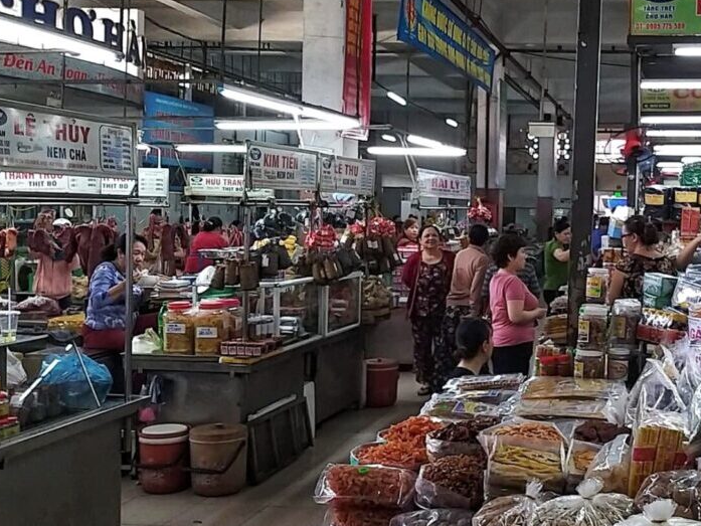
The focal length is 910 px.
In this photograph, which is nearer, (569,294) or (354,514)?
(354,514)

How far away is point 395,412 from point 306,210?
3561mm

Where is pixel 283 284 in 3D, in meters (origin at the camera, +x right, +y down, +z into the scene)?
(-0.54, 0.17, 7.36)

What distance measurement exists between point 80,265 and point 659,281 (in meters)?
7.88

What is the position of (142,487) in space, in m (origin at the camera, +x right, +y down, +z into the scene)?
(-1.47, 1.59, 6.46)

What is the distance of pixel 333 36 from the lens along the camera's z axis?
10300 mm

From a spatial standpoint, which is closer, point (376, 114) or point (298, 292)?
point (298, 292)

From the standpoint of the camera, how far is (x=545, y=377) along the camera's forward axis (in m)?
4.24

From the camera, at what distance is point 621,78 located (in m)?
24.0

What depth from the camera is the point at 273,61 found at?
21.2m

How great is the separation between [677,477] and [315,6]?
8.88 m

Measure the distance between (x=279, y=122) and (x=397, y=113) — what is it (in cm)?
2148

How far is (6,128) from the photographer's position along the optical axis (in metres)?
4.01

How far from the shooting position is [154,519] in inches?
232

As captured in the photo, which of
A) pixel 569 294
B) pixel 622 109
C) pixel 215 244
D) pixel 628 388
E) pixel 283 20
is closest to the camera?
pixel 628 388

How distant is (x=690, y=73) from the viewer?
847 cm

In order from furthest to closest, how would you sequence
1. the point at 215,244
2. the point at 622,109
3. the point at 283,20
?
the point at 622,109 → the point at 283,20 → the point at 215,244

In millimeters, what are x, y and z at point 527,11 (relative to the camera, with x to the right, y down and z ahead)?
(3291, -4675, 16869)

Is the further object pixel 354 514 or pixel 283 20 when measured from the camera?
pixel 283 20

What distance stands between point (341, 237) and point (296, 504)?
4.04 m

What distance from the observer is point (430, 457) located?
3.00 meters

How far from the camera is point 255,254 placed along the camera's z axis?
6.95 metres

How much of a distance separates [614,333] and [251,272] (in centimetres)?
303
